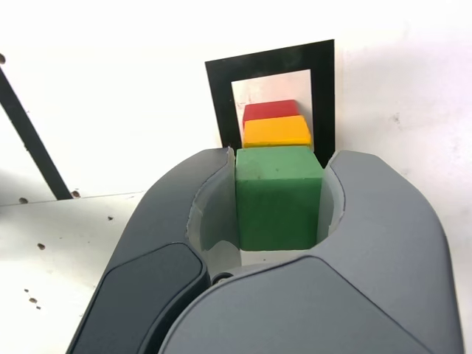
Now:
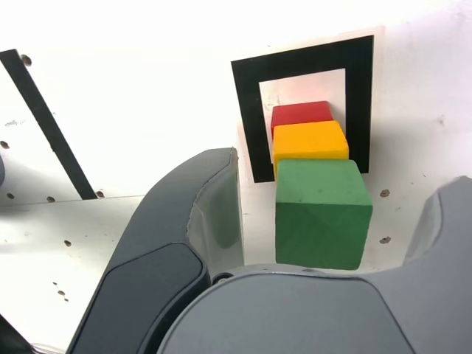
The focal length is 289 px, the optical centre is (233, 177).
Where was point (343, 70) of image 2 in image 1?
[308, 71]
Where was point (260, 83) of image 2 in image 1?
[233, 83]
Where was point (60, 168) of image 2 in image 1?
[34, 168]
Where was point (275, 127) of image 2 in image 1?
[246, 122]
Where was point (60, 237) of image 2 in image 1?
[32, 240]
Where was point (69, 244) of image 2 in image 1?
[43, 247]
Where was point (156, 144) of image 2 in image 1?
[133, 143]
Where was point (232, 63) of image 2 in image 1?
[206, 63]
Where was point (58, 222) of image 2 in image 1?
[31, 224]
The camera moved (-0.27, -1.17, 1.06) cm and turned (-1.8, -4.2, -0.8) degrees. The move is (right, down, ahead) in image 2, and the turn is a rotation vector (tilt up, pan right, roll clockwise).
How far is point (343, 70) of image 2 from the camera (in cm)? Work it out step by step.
Same point in image 1: (308, 71)
Lens distortion: small
Corrected for the turn = (308, 71) rotated by (1.8, 4.2, 0.8) degrees = (334, 59)
Parallax in y = 59 - 70 = -11 px
Pixels from centre = 59 - 177 = -118 px
Depth = (focal length · move down - pixels from centre · move ahead) / parallax = (289 · (-1.17) - (-118) · 1.06) / (-11) = (-338.13 - (-125.08)) / (-11) = -213.05 / (-11) = 19.4 cm
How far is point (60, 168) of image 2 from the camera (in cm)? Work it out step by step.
Same point in image 1: (34, 168)
Lens distortion: small
Corrected for the turn = (34, 168) rotated by (1.8, 4.2, 0.8) degrees = (64, 157)
Parallax in y = 157 - 168 = -11 px
Pixels from centre = 157 - 177 = -20 px
Depth = (focal length · move down - pixels from centre · move ahead) / parallax = (289 · (-1.17) - (-20) · 1.06) / (-11) = (-338.13 - (-21.2)) / (-11) = -316.93 / (-11) = 28.8 cm
